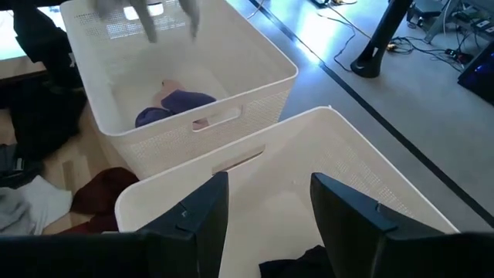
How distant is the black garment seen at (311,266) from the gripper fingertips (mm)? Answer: Approx. 327 millimetres
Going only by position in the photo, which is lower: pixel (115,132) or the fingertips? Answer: The fingertips
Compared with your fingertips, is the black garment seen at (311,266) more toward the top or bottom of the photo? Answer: Bottom
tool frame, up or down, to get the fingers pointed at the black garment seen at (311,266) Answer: Down
